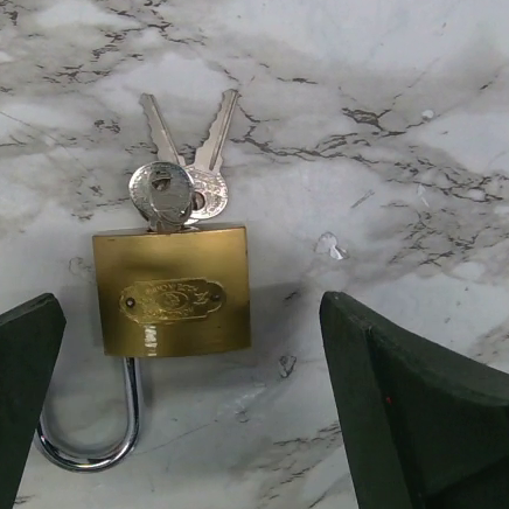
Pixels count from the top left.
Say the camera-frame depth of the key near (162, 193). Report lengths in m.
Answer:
0.141
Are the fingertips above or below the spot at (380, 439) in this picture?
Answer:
above
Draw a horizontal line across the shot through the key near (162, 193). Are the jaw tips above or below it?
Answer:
below
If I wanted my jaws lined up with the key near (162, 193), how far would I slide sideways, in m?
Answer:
left by 0.008
